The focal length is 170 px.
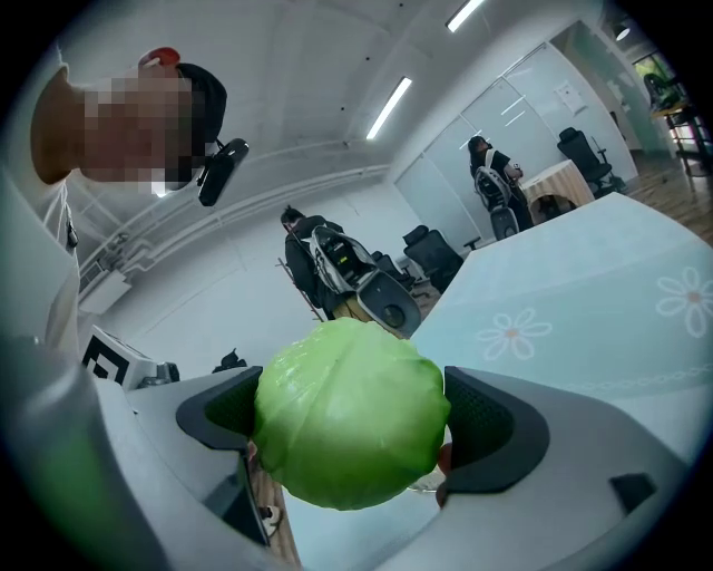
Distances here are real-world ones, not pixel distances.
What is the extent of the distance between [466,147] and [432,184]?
952 millimetres

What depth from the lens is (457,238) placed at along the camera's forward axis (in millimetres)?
3123

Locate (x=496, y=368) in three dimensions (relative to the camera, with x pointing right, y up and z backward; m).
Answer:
(0.257, -0.154, -0.237)

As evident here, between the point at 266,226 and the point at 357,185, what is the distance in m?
2.063

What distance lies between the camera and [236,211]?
1.880 meters

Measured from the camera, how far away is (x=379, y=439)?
6.6 cm

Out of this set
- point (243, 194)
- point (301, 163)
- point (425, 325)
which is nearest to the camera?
point (425, 325)

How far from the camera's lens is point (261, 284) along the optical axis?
7.372 feet

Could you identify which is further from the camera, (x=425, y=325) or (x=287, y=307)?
(x=287, y=307)

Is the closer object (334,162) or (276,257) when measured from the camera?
(276,257)

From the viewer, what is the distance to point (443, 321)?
478mm

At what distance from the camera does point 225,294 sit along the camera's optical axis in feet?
6.664

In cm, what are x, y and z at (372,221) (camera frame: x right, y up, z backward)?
(33.6, 125.1, -320.4)

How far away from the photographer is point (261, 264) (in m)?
2.304

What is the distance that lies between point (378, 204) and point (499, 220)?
2470 mm

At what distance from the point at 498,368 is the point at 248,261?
2768 mm

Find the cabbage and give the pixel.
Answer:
(350,413)

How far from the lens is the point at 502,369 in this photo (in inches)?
8.85
